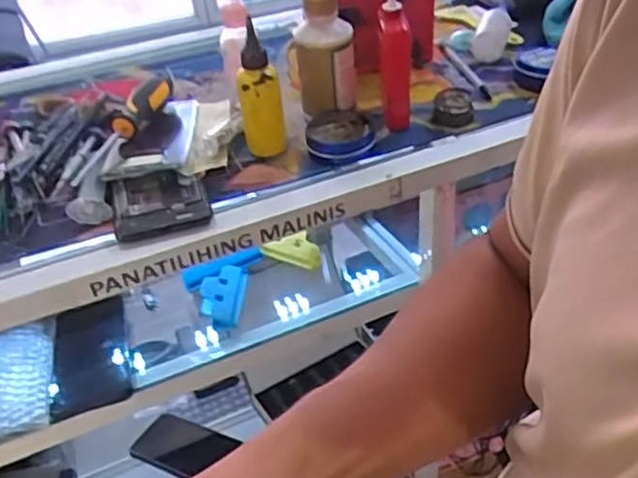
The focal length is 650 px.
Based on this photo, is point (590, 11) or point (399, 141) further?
point (399, 141)

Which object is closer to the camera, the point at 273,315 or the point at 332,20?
the point at 332,20

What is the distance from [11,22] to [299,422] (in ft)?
7.185

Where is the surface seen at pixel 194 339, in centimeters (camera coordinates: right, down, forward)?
(-20.0, 16.3, 107.6)

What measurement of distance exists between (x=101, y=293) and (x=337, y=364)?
549 millimetres

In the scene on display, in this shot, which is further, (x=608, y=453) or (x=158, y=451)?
(x=158, y=451)

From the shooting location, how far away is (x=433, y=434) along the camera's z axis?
0.351 m

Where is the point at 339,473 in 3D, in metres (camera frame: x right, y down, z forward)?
(0.010, 0.110, 0.310)

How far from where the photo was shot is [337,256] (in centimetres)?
106.9

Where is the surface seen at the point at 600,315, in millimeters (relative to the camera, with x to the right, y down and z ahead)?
(99, 27, 226)

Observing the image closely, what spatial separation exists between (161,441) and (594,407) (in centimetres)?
99.4

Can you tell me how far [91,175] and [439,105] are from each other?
31.7 cm

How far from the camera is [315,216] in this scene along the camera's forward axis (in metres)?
0.548

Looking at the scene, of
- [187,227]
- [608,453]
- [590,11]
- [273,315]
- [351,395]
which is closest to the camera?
[608,453]

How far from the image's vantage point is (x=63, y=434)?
0.635 meters

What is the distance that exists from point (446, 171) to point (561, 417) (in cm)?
35.6

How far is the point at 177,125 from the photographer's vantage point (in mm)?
650

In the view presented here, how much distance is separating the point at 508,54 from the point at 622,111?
19.83 inches

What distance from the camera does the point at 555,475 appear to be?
0.852 ft

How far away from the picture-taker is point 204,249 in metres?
0.519

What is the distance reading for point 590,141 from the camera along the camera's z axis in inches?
9.83

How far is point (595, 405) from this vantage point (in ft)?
0.737

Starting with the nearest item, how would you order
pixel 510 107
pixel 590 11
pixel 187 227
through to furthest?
1. pixel 590 11
2. pixel 187 227
3. pixel 510 107
